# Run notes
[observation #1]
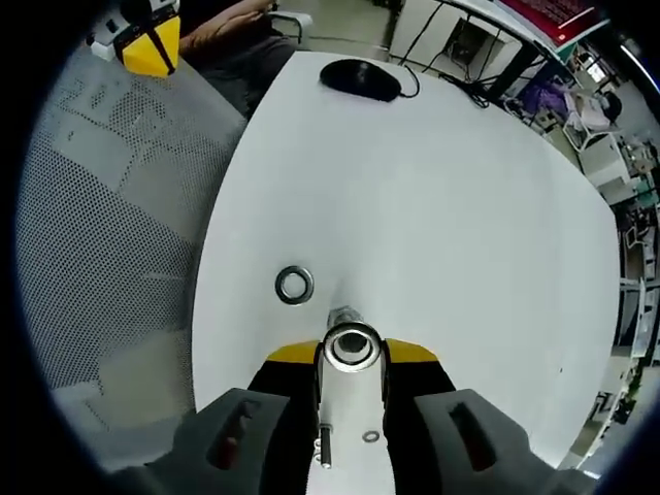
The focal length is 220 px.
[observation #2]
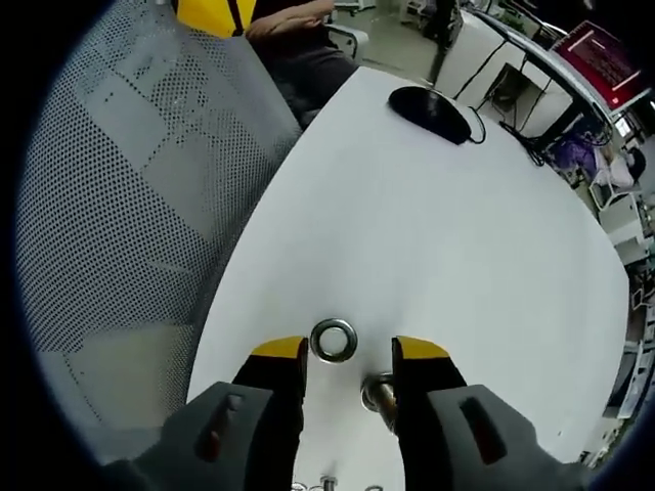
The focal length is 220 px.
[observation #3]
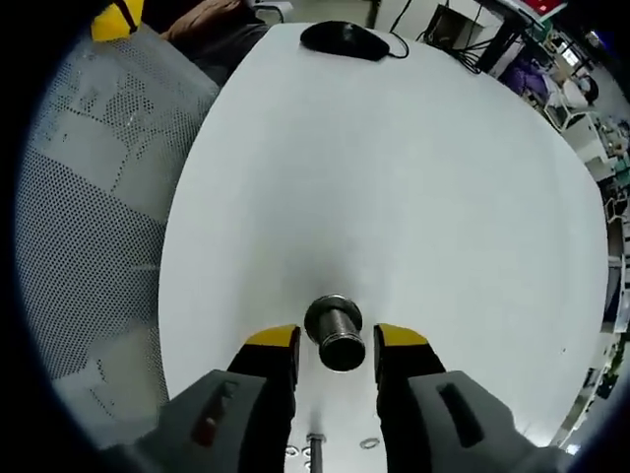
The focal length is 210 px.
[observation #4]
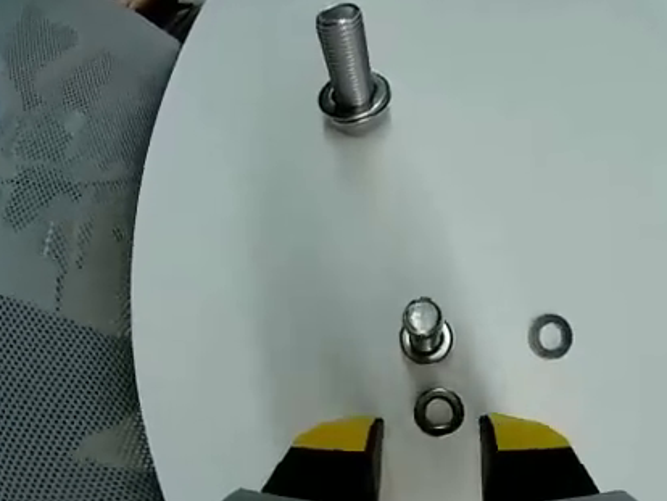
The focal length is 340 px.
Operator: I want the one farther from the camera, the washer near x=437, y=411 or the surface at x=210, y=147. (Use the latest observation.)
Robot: the surface at x=210, y=147
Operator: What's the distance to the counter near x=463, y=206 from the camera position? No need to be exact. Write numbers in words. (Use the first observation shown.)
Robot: nine inches
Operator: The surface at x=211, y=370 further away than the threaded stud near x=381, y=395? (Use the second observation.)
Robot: yes
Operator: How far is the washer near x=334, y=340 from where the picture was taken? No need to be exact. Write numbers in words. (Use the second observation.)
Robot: six inches
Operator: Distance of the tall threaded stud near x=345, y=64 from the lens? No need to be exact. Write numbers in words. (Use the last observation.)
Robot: five inches
